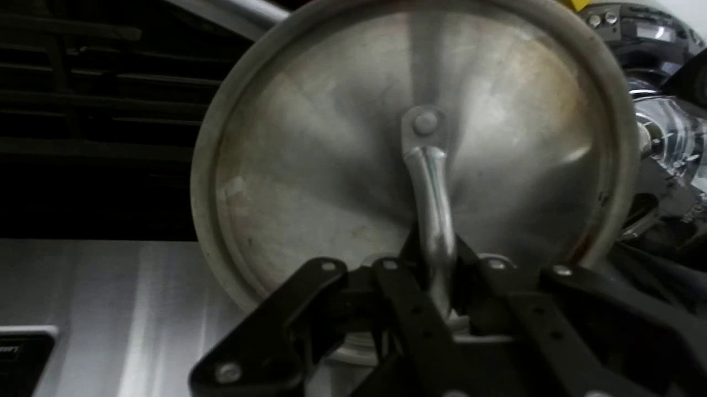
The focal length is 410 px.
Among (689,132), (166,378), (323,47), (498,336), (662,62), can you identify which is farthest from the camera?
(662,62)

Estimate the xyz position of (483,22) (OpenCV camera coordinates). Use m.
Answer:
(0.046, -0.064, 0.146)

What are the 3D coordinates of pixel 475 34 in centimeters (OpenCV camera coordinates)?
(4.4, -6.0, 14.7)

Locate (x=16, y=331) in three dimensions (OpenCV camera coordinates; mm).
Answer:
(-179, 69, 214)

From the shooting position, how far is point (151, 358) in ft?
0.713

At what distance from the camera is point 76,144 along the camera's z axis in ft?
1.008

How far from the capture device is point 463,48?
14.8 centimetres

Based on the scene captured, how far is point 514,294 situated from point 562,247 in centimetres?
9.0

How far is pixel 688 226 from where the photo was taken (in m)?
0.254

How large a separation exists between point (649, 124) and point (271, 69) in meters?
0.280

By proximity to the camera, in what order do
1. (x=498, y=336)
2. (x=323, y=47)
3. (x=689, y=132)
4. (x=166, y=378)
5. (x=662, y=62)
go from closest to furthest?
(x=498, y=336) < (x=323, y=47) < (x=166, y=378) < (x=689, y=132) < (x=662, y=62)

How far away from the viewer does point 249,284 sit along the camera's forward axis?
0.182 metres

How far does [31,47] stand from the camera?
0.926ft

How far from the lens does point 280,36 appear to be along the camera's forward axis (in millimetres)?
145

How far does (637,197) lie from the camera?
0.273 meters

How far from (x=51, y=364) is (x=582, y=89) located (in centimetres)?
28.1

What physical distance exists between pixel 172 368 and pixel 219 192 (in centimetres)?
11.2

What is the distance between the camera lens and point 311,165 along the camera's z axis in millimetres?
164

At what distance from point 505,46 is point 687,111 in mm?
230

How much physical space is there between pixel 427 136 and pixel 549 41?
5.7 centimetres

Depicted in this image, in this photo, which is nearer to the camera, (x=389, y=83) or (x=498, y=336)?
(x=498, y=336)

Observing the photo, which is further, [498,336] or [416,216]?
[416,216]

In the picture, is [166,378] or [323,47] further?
[166,378]
